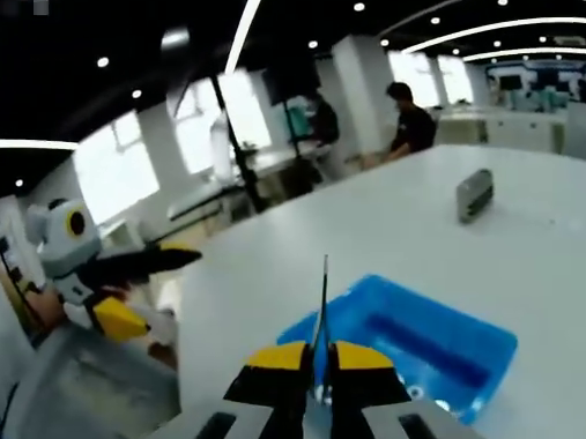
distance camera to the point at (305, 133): 6 ft
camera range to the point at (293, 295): 1 ft
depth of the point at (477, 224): 1 ft
